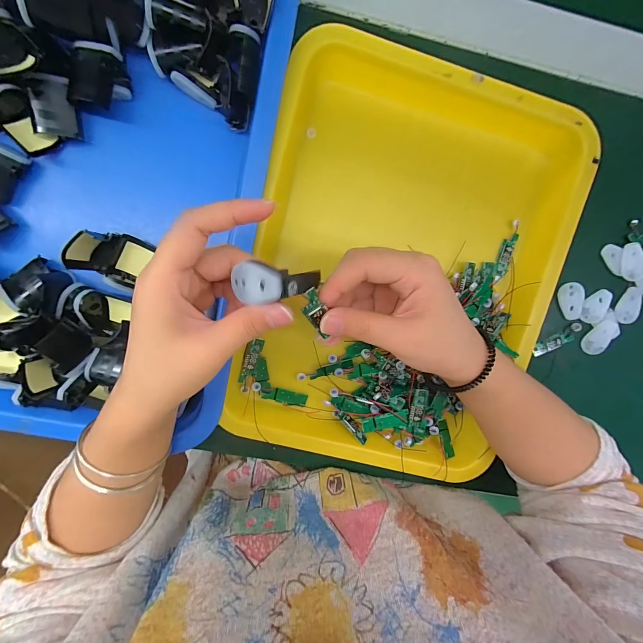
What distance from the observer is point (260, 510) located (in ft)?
0.858

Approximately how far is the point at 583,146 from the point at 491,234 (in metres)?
0.092

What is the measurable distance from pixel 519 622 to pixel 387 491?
11.5 cm

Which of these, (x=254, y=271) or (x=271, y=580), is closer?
(x=254, y=271)

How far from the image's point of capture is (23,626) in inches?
7.77

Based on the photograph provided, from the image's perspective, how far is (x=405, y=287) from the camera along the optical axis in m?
0.179

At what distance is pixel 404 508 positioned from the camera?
0.258m

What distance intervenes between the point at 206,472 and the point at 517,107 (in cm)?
43.7

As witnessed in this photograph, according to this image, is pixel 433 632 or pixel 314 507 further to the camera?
pixel 314 507

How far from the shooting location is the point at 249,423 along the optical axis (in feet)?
0.868

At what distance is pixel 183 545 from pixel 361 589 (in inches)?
5.22

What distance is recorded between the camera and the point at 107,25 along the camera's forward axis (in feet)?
0.739

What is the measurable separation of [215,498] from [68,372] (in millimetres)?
162

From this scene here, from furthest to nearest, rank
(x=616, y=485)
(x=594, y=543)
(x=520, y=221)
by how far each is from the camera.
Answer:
(x=520, y=221), (x=616, y=485), (x=594, y=543)

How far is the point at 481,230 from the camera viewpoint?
28.8 cm

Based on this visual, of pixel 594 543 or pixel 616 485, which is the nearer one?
pixel 594 543

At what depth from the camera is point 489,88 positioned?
0.248m

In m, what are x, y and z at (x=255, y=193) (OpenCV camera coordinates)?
(-0.050, -0.098, 0.239)

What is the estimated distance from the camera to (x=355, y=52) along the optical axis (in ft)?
0.798

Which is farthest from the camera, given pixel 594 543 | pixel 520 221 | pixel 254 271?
pixel 520 221

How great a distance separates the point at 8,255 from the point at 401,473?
1.258ft

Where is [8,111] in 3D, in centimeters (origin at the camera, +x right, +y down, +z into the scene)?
(-23.6, -15.8, 23.6)

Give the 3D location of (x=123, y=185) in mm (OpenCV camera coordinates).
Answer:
(-173, -119, 274)
